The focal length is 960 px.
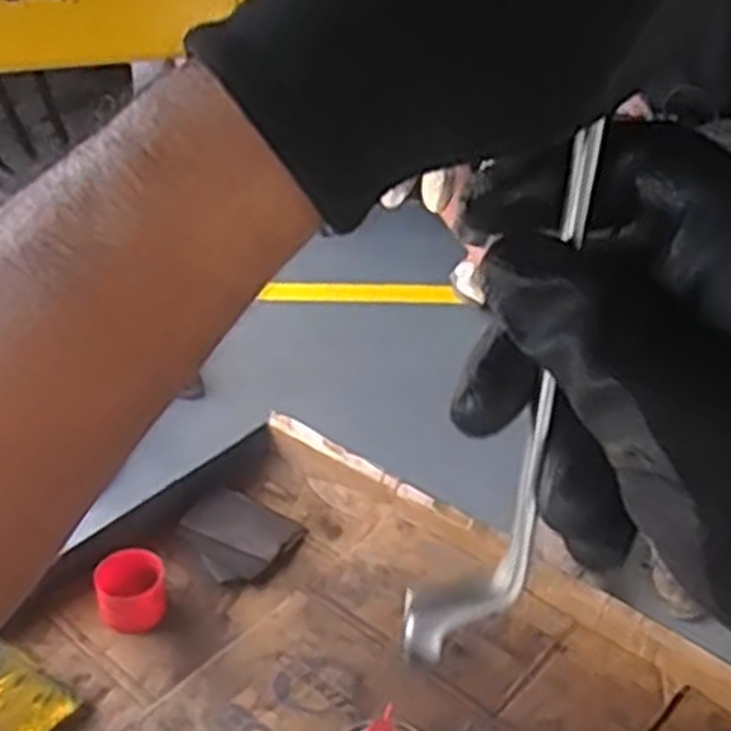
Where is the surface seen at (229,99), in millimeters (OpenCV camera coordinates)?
(-27, -53, 192)

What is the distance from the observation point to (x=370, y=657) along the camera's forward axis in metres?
0.829

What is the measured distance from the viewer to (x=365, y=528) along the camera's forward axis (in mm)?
1005

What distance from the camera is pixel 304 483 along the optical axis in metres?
1.061

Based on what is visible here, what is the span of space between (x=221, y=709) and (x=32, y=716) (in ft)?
0.526

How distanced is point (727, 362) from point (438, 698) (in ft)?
2.143

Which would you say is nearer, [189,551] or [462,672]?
[462,672]

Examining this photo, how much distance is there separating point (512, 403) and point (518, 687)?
2.067ft

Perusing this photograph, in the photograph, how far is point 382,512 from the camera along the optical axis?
1011mm

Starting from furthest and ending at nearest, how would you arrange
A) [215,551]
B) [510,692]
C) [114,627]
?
1. [215,551]
2. [114,627]
3. [510,692]

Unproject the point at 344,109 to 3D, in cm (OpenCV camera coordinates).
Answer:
(-0.5, -5.2, 20.0)

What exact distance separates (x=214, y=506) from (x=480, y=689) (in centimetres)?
37.1

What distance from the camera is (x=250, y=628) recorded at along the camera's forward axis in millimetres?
906

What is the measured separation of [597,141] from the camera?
0.221 metres

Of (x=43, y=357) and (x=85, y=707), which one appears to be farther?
(x=85, y=707)

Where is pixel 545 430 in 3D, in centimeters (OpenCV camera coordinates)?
(4.4, 1.6, 23.7)

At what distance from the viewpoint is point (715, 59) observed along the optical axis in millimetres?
1397

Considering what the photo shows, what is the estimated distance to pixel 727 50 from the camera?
1.419 meters

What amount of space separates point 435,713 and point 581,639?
0.525 ft

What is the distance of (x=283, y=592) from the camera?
93.4 centimetres

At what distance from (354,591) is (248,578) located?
0.115m

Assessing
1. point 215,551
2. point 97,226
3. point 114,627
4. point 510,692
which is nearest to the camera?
point 97,226

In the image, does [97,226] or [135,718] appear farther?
[135,718]
